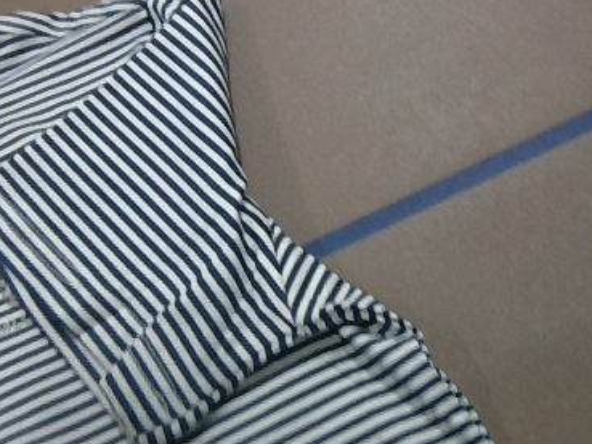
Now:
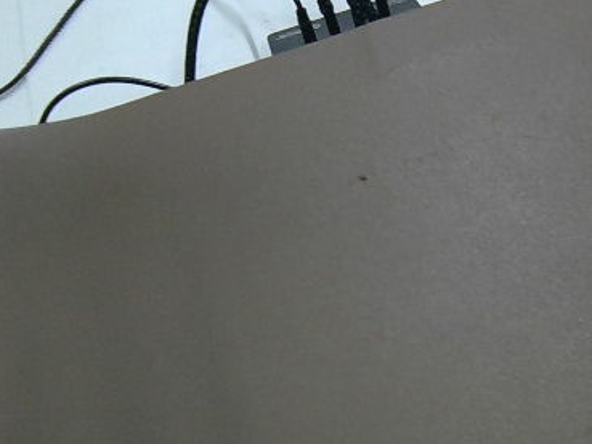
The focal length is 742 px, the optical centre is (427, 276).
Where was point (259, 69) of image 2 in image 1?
out of view
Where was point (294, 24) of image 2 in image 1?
out of view
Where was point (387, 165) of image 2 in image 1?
out of view
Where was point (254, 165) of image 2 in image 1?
out of view
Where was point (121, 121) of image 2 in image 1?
out of view
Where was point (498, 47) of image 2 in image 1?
out of view
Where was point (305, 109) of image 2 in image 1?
out of view
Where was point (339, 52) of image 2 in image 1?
out of view
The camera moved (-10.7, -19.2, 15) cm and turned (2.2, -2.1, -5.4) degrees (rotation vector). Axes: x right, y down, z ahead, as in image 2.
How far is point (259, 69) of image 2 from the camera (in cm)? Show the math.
In image 1: out of view, so can't triangulate
Estimated depth ~ 32.3 cm
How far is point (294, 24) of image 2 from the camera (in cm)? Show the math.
In image 1: out of view, so can't triangulate
Estimated depth ~ 47.8 cm
